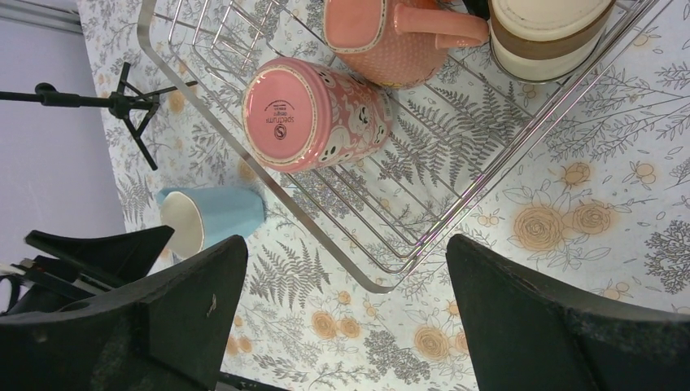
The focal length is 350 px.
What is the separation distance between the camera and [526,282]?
90 mm

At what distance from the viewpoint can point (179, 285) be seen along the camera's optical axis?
9.1 cm

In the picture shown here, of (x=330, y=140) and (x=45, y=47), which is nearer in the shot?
(x=330, y=140)

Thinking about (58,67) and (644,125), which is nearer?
(644,125)

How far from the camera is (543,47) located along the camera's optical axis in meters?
0.207

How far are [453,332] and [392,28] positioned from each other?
305 mm

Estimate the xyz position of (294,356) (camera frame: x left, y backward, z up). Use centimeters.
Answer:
(7.7, -50.6, -22.6)

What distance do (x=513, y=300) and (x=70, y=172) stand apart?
0.830 meters

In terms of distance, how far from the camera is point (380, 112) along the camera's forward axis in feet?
1.045

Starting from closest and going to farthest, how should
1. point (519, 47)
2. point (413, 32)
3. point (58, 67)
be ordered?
point (519, 47)
point (413, 32)
point (58, 67)

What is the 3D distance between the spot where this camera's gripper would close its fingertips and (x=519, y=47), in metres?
0.172

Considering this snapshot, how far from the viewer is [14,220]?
0.602 metres

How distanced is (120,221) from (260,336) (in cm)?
43.3

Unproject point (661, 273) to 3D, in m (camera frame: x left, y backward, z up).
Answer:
(-0.249, -0.276, -0.058)

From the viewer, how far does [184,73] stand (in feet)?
1.752

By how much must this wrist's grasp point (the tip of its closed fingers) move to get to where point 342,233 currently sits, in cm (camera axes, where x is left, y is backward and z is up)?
(0.7, -27.9, -2.3)

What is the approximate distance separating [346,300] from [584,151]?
30.1 cm

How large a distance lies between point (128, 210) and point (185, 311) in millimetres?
705

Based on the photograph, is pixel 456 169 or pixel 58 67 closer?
pixel 456 169

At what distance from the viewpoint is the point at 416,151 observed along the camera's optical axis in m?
0.365

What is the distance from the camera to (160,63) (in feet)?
1.273

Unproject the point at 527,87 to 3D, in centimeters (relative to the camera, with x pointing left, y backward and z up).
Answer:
(-15.6, -30.4, 9.7)

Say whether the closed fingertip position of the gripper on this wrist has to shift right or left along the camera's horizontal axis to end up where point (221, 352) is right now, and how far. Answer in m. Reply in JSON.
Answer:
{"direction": "left", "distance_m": 0.043}

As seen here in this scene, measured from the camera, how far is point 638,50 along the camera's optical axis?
262mm

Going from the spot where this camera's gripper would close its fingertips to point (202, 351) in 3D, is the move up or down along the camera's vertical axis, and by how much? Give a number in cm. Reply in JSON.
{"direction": "down", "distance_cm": 2.7}

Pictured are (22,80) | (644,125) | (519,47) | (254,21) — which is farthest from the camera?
(22,80)

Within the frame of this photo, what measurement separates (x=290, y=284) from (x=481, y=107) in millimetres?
329
